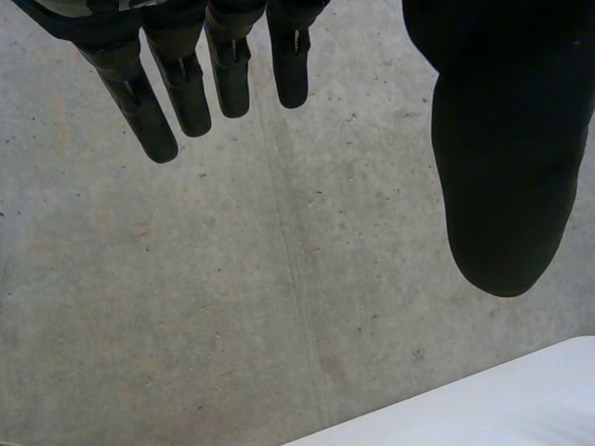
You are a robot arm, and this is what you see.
<question>What distance is the point at (279, 280) from the camera at?</question>
<answer>Its depth is about 66.8 cm.</answer>
<question>Report the point-to-point distance between the point at (279, 280) and the point at (18, 111).</question>
<answer>It's about 51.3 cm.</answer>
<question>What's the distance to the point at (553, 348) from the camera position?</question>
<answer>Maybe 79.5 cm.</answer>
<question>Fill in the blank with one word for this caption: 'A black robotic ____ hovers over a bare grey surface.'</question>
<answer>Hand</answer>
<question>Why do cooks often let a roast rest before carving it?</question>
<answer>Resting helps the meat hold on to its juices when it is cut.</answer>
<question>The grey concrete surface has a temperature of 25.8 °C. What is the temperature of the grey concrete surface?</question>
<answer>The grey concrete surface is at 25.8 °C.</answer>
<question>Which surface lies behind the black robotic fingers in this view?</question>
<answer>Grey concrete</answer>
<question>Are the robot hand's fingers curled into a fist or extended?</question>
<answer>The fingers are extended rather than curled into a fist.</answer>
<question>Has the point at (267, 388) got more than 90 cm of space between it and the camera? Answer yes or no.</question>
<answer>no</answer>
